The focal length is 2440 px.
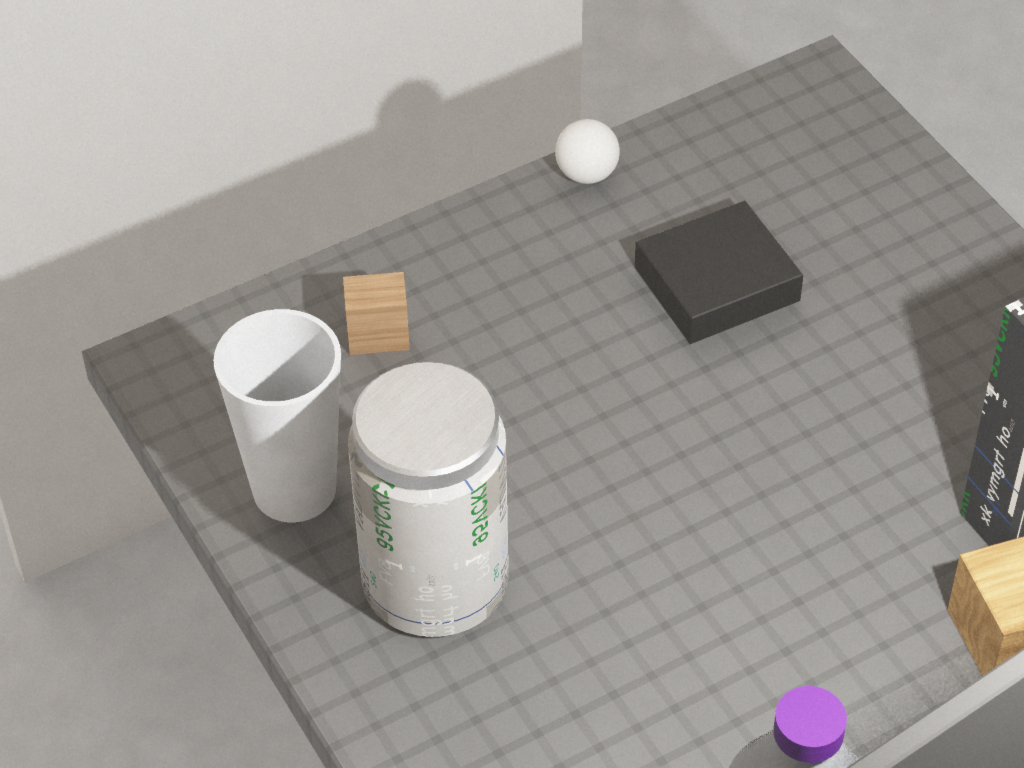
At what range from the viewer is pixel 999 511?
131.4cm

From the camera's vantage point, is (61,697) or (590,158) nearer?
(590,158)

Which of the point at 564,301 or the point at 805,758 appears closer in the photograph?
the point at 805,758

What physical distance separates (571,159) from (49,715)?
793mm

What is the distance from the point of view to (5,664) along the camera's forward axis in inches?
81.08

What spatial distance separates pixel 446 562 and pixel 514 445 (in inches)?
6.11

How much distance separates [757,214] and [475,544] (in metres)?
0.358

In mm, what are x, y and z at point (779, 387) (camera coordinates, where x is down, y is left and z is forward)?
(2, -155, 1415)

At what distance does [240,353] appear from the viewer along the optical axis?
4.295 ft

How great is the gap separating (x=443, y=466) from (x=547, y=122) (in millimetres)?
895

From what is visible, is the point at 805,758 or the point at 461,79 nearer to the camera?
the point at 805,758

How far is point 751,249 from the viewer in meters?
1.452

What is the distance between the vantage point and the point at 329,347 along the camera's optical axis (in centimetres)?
129.9

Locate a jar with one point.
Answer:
(430, 498)

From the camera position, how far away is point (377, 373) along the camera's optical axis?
1.425 metres

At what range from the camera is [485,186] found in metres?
1.521

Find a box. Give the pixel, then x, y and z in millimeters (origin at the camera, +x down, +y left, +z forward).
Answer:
[718, 271], at (-66, -122, 1441)

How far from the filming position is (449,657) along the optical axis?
1299 mm

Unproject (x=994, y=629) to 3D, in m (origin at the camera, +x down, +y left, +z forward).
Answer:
(0.126, -0.248, 1.253)
